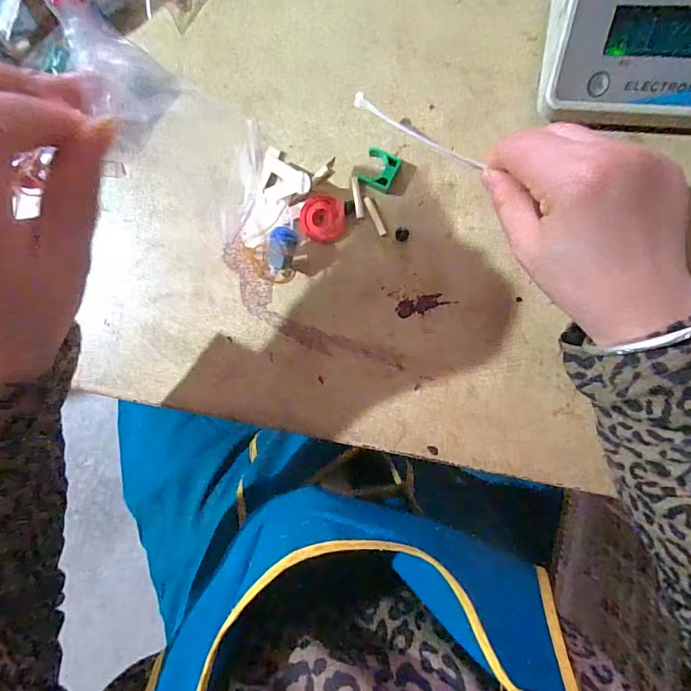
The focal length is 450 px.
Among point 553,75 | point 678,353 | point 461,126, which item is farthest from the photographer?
point 461,126

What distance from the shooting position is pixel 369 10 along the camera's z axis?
322 mm

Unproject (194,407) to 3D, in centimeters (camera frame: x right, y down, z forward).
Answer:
(-11.9, 4.8, 35.0)

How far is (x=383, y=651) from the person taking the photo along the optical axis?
253 millimetres

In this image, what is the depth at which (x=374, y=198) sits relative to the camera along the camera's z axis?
1.071 ft

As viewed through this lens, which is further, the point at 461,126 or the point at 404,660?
the point at 461,126

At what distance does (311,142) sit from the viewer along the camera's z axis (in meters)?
0.330

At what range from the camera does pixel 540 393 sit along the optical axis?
12.80 inches

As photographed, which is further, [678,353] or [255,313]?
[255,313]

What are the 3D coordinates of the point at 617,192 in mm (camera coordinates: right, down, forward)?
(128, -72, 219)

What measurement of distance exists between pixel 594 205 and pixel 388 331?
0.153 meters

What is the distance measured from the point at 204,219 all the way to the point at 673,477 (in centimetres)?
34.4

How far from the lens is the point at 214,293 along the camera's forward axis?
1.125 ft

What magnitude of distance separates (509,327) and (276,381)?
0.567 feet

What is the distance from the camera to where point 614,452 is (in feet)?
0.985

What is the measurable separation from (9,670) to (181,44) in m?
0.418

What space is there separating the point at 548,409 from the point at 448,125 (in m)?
0.212

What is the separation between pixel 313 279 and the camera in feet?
1.100

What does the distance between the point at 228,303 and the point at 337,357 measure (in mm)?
94

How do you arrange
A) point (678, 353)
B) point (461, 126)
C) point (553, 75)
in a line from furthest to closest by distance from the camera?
point (461, 126), point (553, 75), point (678, 353)

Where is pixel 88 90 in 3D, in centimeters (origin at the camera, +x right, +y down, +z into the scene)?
(-10.8, -10.7, 18.1)

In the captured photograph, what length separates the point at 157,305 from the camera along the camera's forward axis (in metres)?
0.342

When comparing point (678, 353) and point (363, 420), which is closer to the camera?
point (678, 353)
